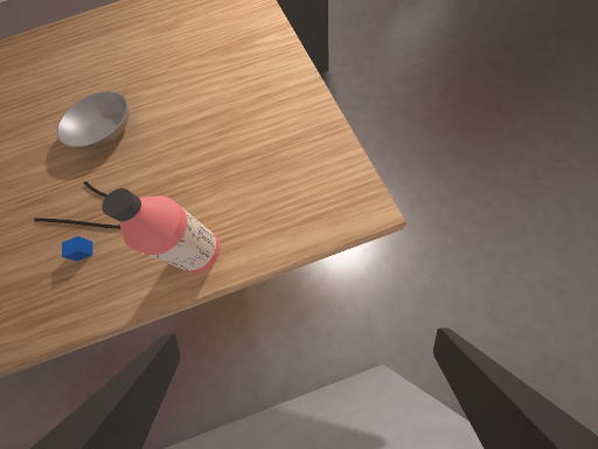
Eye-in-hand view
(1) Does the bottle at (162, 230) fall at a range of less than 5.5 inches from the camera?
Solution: no
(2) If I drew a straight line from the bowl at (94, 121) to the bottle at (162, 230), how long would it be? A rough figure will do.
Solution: 18 inches
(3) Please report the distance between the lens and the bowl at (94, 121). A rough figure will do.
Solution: 21 inches
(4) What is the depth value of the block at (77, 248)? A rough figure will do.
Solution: 15 inches
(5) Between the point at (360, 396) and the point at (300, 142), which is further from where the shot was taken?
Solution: the point at (360, 396)
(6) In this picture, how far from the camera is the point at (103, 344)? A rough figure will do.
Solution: 50 inches
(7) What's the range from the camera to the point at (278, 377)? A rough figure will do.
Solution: 44 inches
